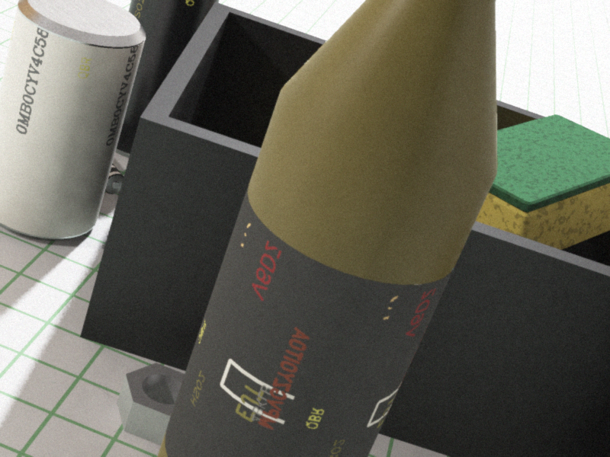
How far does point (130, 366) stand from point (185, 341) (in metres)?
0.028

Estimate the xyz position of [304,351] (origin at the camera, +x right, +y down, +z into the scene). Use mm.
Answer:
(0, 40, 342)

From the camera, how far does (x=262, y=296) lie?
34.3 centimetres

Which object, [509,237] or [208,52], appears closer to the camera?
[509,237]

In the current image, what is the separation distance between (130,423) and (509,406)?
180 mm

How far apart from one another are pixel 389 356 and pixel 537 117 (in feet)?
1.077

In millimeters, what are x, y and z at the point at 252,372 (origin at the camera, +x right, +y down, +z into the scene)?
(-18, 49, 353)

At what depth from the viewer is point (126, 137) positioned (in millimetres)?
677

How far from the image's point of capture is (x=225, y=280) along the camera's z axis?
0.360 meters

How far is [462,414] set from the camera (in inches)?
19.98

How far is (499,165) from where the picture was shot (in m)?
0.545

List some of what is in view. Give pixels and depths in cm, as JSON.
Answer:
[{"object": "nut", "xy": [145, 410], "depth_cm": 45.2}]

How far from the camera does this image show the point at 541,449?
0.513 metres

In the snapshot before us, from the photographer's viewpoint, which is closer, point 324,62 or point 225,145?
point 324,62

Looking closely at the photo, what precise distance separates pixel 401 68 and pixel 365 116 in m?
0.017

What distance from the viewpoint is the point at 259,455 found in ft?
1.192

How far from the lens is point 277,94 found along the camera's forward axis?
0.643m

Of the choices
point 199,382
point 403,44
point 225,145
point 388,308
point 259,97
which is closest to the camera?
point 403,44
